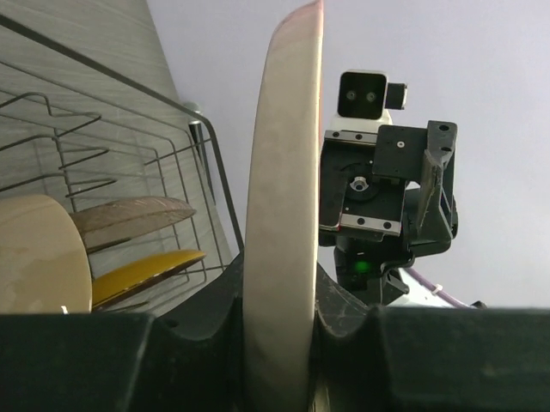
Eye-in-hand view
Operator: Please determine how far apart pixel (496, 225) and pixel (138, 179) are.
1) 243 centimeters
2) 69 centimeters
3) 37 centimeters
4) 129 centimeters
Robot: 2
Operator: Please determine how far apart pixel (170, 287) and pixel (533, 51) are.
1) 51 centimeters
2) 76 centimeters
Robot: 2
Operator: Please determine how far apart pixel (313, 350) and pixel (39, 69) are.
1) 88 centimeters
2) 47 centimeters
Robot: 2
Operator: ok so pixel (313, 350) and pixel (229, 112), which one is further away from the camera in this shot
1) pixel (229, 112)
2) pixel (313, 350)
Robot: 1
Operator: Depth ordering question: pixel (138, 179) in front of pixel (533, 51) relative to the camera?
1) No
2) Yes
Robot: 2
